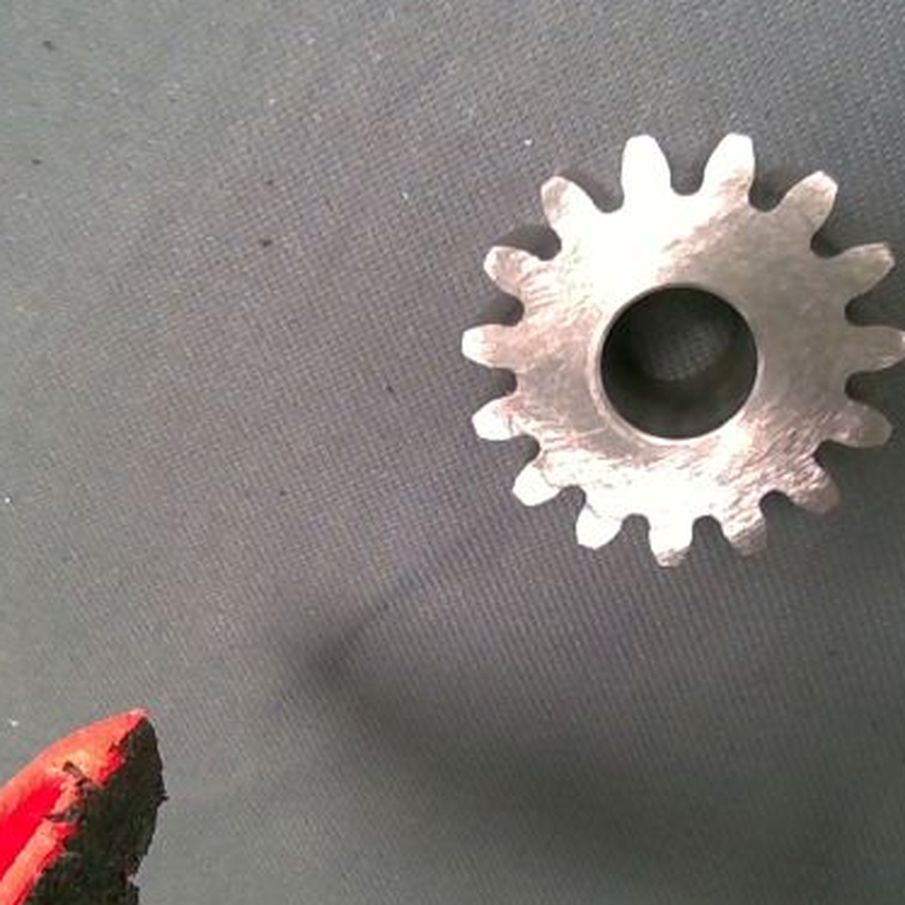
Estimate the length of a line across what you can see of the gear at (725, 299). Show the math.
Real size: about 3.7 cm
Opposite edges: (574, 484), (826, 177)
Size in pixels = sqrt((826 - 574)^2 + (484 - 177)^2) = 397 px
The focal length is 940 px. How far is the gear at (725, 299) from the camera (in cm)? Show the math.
Distance from the camera = focal length * real size / size in pixels = 940 * 3.7 / 397 = 8.8 cm
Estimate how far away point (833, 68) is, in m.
0.10
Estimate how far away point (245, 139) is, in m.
0.11
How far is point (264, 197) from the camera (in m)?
0.11
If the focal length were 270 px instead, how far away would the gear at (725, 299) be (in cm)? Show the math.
Distance from the camera = focal length * real size / size in pixels = 270 * 3.7 / 397 = 2.5 cm
